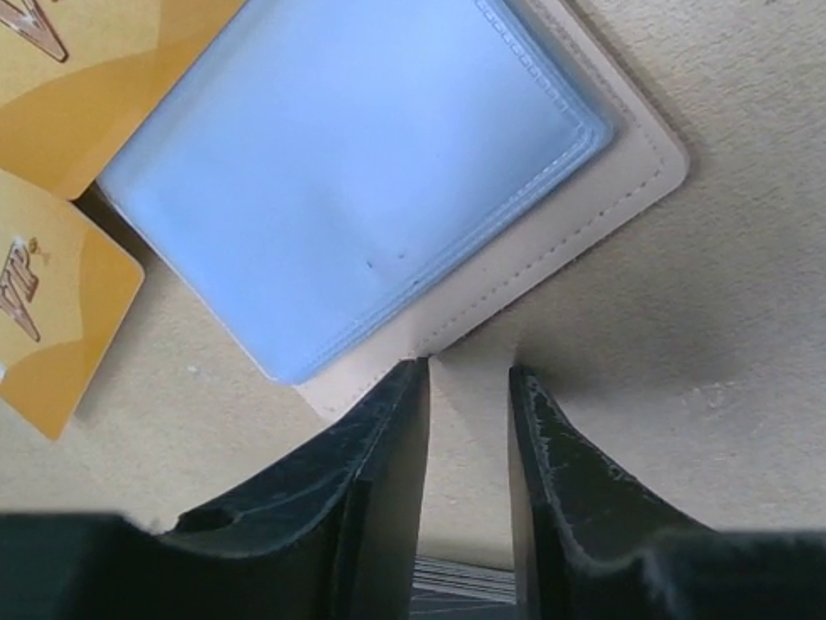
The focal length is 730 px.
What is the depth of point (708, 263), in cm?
12.6
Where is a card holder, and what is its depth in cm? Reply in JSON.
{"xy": [373, 122], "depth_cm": 12.7}
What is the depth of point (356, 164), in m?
0.132
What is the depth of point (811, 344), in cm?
12.6
